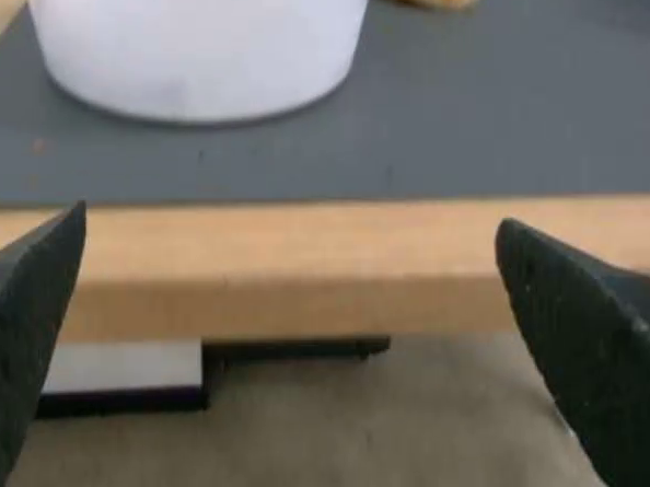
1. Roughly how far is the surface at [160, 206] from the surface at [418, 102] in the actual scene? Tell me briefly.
Straight line: 6.4 inches.
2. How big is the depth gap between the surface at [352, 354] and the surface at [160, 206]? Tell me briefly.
Estimated 43.0 inches.
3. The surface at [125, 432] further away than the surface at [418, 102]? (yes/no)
yes
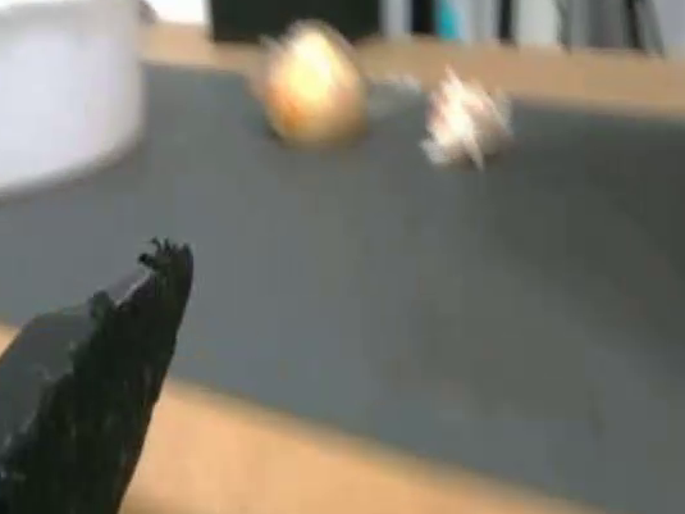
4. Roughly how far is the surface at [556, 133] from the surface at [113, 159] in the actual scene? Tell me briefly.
Straight line: 13.3 inches.
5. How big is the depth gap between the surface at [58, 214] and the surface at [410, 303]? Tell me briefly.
Estimated 4.4 inches.
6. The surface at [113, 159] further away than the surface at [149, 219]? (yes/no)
yes
